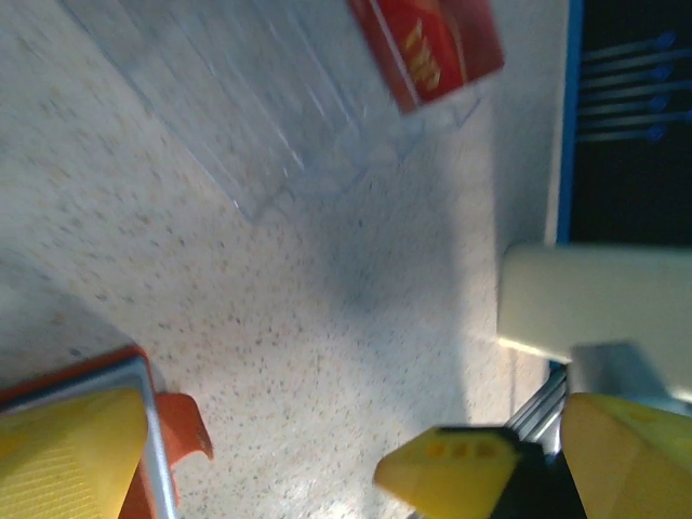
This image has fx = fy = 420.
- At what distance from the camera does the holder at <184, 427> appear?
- 22.3 cm
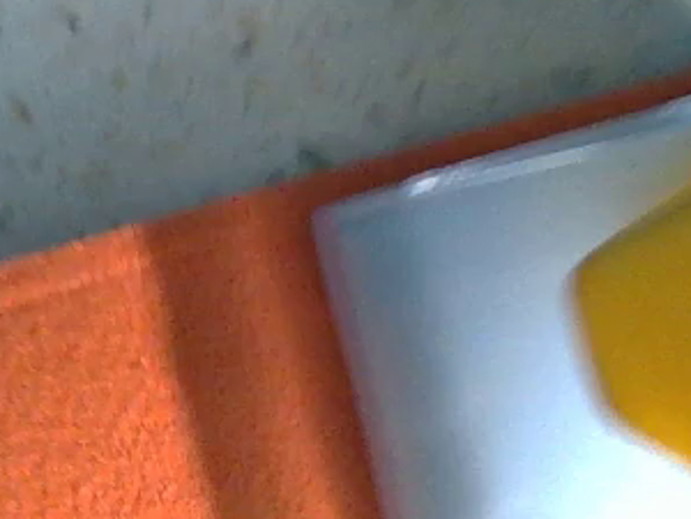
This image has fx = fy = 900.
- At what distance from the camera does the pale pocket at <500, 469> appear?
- 12.7 cm
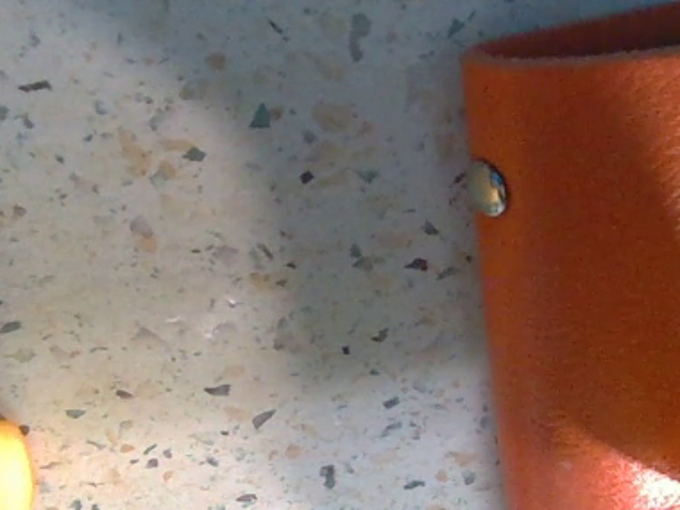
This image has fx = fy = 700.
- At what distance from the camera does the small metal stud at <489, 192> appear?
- 7.3 cm
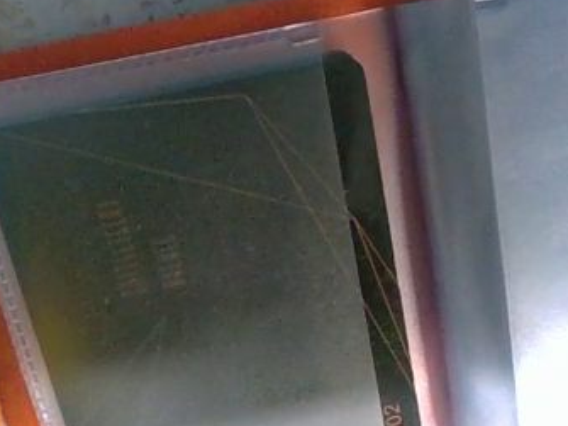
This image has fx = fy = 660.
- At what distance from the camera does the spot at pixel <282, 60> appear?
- 9.1 cm
